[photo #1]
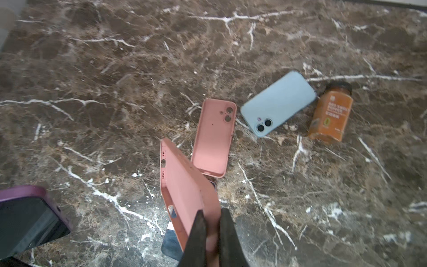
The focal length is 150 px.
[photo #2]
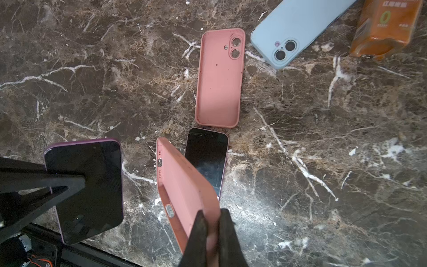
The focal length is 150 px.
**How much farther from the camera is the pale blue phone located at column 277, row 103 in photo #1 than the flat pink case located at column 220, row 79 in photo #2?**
2.3 inches

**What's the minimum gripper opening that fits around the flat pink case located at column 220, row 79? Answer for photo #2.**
3.0 inches

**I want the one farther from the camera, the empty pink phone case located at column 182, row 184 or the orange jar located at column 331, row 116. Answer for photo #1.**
the orange jar

